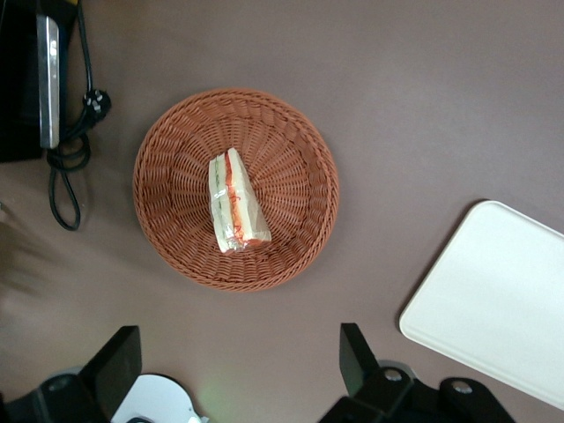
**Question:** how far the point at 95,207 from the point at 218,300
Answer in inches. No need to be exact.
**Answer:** 10 in

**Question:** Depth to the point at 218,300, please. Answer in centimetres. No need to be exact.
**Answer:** 59 cm

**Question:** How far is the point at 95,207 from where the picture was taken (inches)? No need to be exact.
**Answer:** 22 in

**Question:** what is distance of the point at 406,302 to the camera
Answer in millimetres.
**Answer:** 572 mm

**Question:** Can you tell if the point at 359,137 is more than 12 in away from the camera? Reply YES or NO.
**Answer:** YES

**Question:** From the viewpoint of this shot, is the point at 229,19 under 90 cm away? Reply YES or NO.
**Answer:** YES

